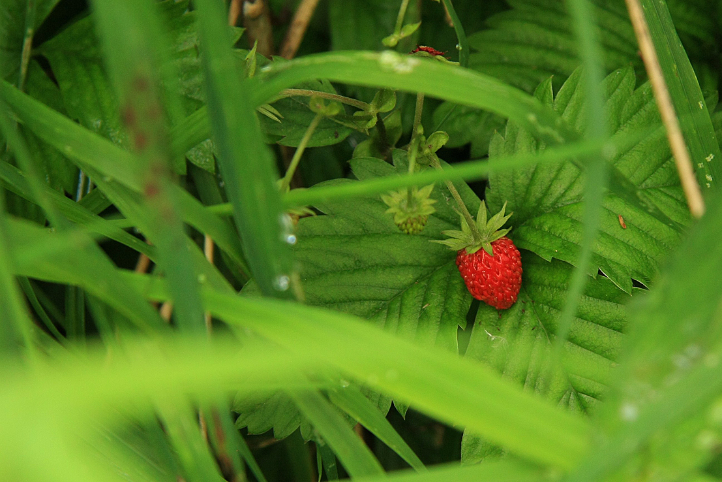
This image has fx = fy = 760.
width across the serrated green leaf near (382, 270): 4 centimetres
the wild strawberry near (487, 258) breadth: 1 centimetre
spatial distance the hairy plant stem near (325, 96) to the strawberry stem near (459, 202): 3 centimetres
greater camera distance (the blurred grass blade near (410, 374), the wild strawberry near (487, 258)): The wild strawberry
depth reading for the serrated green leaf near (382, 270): 15 centimetres
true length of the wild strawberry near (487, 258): 2 centimetres
